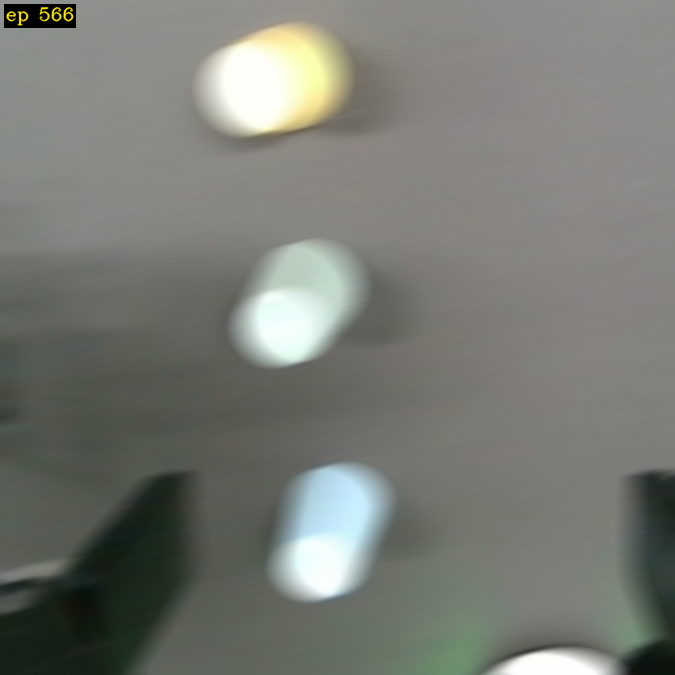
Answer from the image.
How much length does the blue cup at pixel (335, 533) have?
0.108 m
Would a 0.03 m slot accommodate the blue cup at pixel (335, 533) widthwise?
no
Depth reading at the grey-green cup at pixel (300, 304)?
0.511 m
